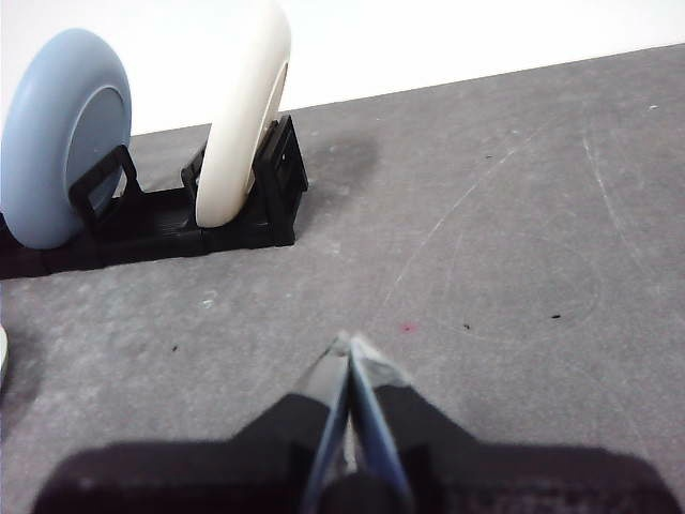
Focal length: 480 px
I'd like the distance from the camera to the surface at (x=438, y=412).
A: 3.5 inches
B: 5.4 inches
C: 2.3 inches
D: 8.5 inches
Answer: A
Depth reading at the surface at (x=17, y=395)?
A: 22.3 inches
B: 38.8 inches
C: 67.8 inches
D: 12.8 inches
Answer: D
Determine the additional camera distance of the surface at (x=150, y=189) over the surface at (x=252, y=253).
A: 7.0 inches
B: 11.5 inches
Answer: A
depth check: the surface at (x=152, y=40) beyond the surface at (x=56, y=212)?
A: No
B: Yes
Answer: B
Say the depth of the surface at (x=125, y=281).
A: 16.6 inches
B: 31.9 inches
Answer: A
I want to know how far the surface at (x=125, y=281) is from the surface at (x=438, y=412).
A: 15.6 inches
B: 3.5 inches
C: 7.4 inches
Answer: A
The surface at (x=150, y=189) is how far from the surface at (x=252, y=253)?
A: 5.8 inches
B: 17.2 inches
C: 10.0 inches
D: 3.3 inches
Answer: C
